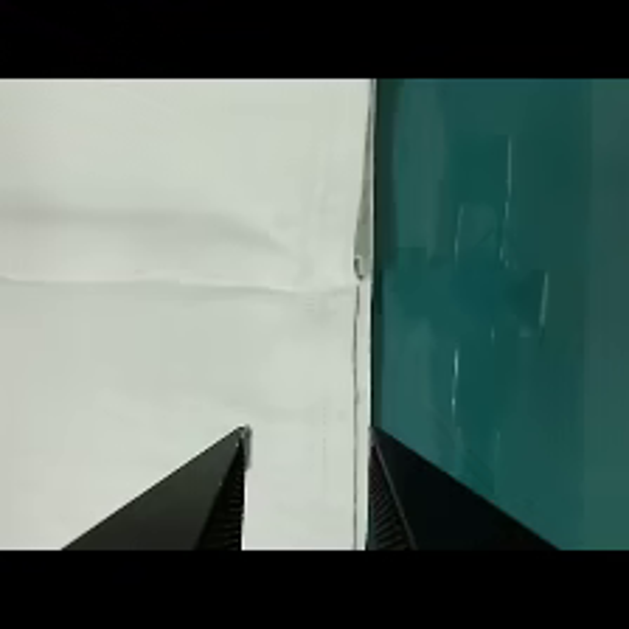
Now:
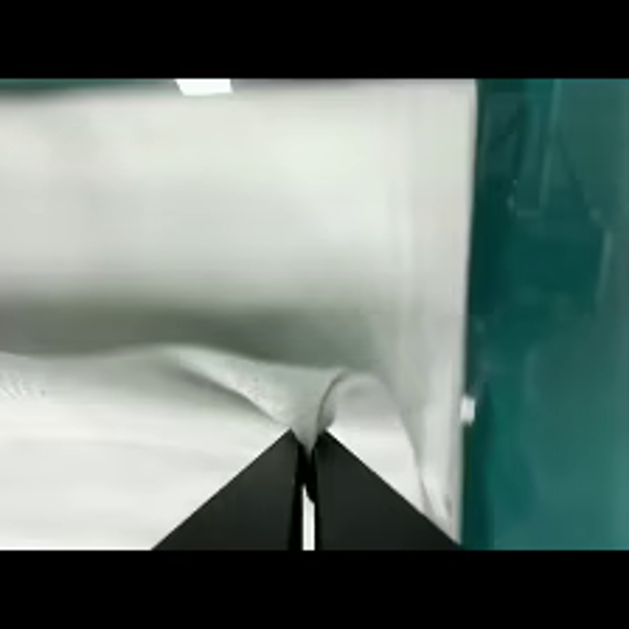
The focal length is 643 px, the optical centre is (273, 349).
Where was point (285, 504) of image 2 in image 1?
on the gripper
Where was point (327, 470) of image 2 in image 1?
on the gripper
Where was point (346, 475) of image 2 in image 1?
on the gripper
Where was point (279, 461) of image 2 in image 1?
on the gripper
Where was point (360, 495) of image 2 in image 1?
on the gripper
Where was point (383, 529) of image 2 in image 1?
on the gripper
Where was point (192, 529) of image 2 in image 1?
on the gripper
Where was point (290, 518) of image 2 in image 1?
on the gripper
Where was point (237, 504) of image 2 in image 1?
on the gripper
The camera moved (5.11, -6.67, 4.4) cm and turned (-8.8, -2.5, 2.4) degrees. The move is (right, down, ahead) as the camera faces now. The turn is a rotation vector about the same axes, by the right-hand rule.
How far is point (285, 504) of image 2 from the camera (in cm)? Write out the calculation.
In image 1: it moves with the camera, so can't triangulate
Depth ≈ 12.0 cm
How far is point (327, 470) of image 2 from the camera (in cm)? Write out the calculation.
In image 1: it moves with the camera, so can't triangulate
Depth ≈ 14.0 cm
